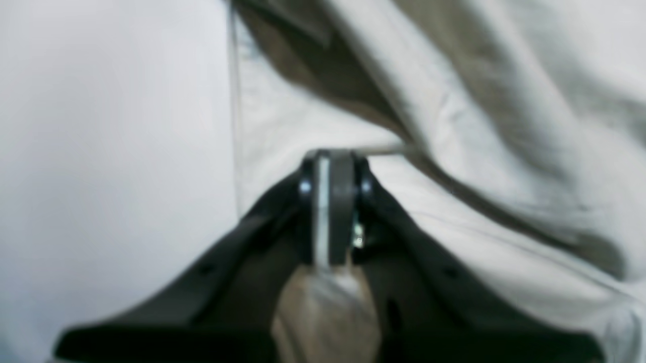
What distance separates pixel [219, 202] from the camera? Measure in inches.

About 4.4 in

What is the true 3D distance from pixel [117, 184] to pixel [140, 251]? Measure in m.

About 0.029 m

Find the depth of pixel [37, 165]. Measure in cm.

About 10.7 cm

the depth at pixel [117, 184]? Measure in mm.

About 109 mm

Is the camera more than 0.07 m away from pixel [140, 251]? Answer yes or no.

Yes

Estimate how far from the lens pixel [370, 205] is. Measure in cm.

About 8.9 cm

